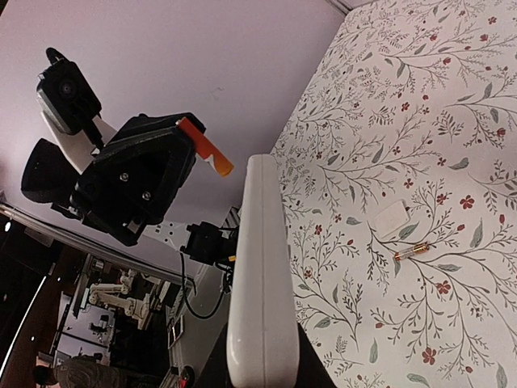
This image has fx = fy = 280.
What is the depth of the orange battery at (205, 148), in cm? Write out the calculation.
True size: about 4.4 cm
Edges: (178, 121), (230, 173)
Apparent size = sqrt((230 - 178)^2 + (173 - 121)^2) = 74 px
Depth = focal length * true size / apparent size = 280 * 4.4 / 74 = 16.6 cm
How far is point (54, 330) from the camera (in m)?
3.180
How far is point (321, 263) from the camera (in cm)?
41.9
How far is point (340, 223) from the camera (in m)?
0.419
